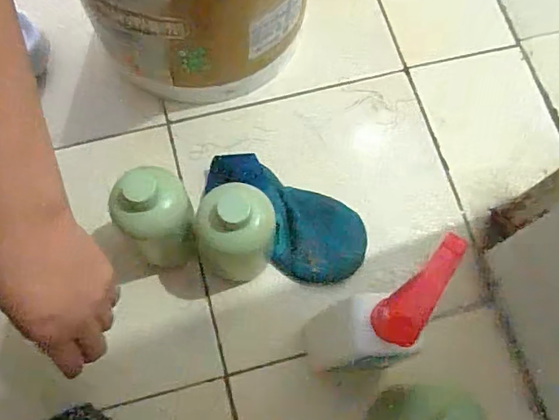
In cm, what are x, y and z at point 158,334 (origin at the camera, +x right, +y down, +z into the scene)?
(-12.9, 13.3, 50.5)

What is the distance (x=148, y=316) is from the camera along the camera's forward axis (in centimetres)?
51.0

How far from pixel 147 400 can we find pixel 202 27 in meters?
0.365

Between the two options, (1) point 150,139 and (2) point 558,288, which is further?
(1) point 150,139

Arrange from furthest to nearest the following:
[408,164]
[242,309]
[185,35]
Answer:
[408,164]
[242,309]
[185,35]

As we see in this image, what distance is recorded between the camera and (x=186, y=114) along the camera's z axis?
0.593 m

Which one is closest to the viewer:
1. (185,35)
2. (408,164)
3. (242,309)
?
(185,35)

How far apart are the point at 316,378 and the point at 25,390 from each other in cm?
28.7

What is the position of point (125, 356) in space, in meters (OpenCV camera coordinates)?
(-0.160, 0.152, 0.492)

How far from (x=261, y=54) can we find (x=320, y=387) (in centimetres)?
36.1

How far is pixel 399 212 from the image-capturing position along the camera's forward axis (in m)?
0.569

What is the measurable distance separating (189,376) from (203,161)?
0.245 metres

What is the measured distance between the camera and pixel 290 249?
52.7cm

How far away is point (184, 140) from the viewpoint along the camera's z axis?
58.4 centimetres

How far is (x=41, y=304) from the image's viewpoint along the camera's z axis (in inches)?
12.34

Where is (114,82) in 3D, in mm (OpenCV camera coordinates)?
(-200, -153, 593)

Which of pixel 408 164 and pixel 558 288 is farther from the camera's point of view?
pixel 408 164

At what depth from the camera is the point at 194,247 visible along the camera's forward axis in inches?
20.40

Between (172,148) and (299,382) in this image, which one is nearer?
(299,382)

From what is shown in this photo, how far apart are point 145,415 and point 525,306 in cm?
40.1

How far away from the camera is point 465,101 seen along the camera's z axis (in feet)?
2.039

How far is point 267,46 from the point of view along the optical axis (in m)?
0.541

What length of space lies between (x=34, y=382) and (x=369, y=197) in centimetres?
40.7
